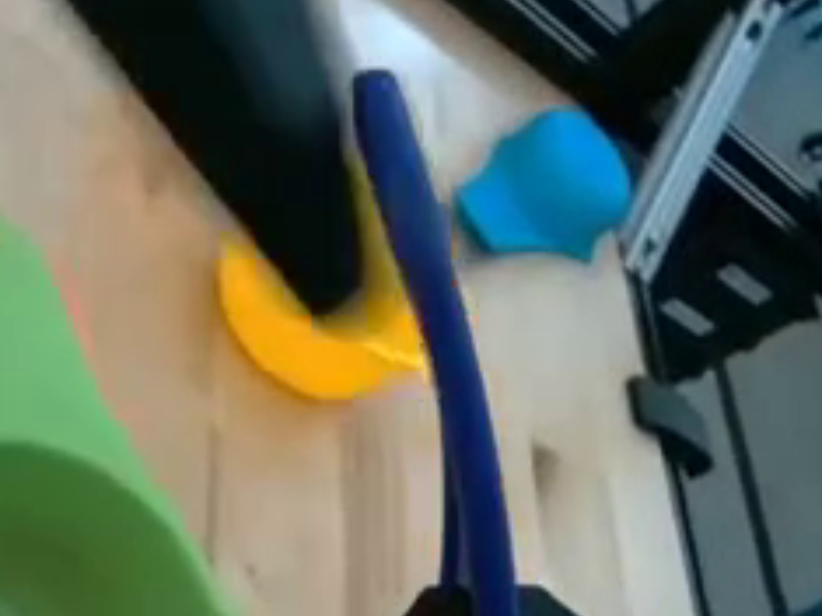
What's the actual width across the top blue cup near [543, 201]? 5.9 cm
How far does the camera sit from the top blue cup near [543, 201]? 49.3 cm
